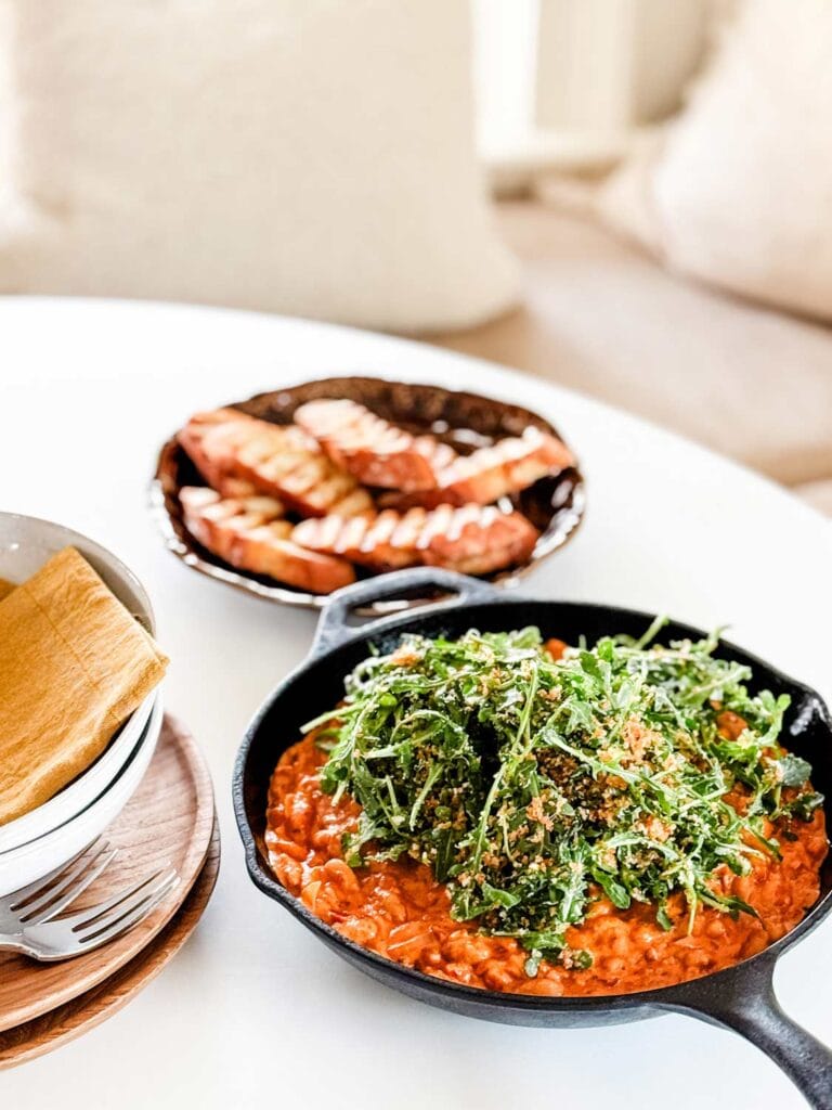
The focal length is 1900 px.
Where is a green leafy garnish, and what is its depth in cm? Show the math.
Position in the image: (561, 777)
Edge pixels: (326, 764), (819, 795)
Size in pixels = sqrt((819 - 326)**2 + (795 - 764)**2) = 494 px
Actual size ~ 20.3 cm
Distance from the camera = focal length * actual size / size in pixels = 1900 * 20.3 / 494 = 78.1 cm
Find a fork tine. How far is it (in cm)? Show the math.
Position in the image: (114, 904)
Edge pixels: (72, 928), (173, 872)
Size in pixels = sqrt((173 - 72)**2 + (928 - 872)**2) = 115 px
Actual size ~ 4.6 cm
Distance from the camera = focal length * actual size / size in pixels = 1900 * 4.6 / 115 = 76.0 cm
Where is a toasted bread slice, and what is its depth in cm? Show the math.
Position in the image: (425, 539)
Edge pixels: (291, 537), (536, 539)
Size in pixels = sqrt((536 - 291)**2 + (539 - 537)**2) = 245 px
Actual size ~ 12.6 cm
Distance from the camera = focal length * actual size / size in pixels = 1900 * 12.6 / 245 = 97.7 cm
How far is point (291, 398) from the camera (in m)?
1.102
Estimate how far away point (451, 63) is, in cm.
144.8
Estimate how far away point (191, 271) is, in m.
1.421
